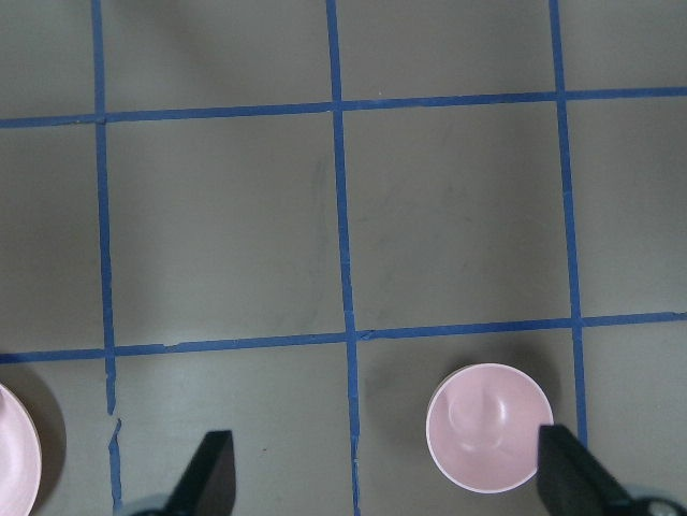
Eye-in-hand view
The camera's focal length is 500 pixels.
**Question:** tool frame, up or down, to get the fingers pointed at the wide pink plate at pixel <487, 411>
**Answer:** down

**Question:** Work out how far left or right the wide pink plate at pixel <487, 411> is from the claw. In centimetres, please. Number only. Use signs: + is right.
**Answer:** 12.9

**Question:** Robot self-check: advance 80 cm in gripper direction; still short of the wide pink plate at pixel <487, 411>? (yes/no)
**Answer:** No

